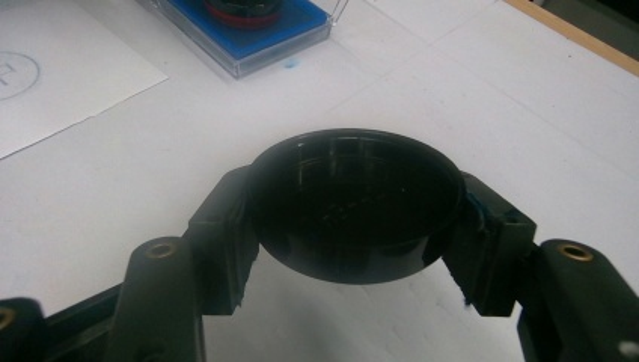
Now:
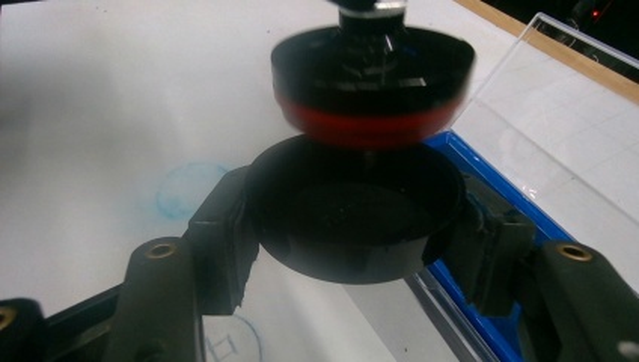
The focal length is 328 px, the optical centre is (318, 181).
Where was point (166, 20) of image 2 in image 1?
out of view
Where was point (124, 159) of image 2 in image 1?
out of view
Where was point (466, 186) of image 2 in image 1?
on the gripper
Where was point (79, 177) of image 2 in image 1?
out of view
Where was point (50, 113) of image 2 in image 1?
out of view
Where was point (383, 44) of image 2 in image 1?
moved
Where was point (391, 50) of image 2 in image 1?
moved
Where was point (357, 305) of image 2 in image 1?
[128, 44]
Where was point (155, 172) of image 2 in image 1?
out of view
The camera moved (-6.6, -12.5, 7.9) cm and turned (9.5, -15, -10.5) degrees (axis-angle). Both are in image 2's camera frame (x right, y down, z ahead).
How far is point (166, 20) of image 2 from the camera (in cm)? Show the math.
Same point in image 1: out of view, so can't triangulate
Estimated depth: about 32.7 cm
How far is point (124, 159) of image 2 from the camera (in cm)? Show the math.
Same point in image 1: out of view, so can't triangulate
Estimated depth: about 20.5 cm
